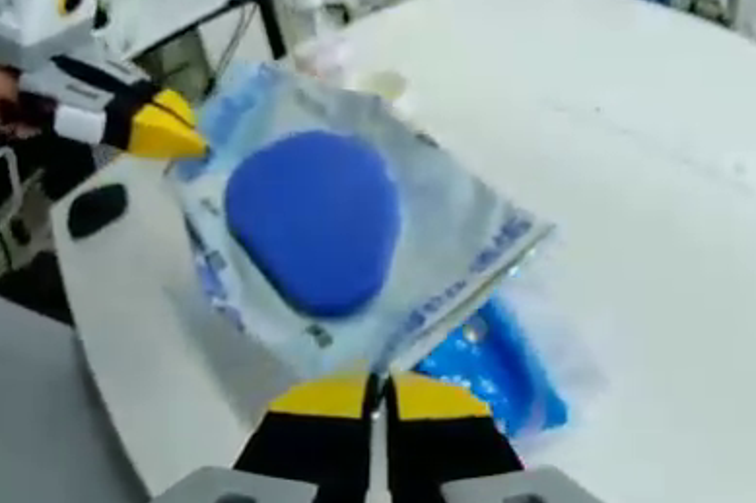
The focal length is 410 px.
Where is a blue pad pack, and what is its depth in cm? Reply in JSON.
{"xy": [311, 204], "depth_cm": 19.1}
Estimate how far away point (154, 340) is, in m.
0.308
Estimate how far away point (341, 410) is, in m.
0.084
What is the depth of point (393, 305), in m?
0.156
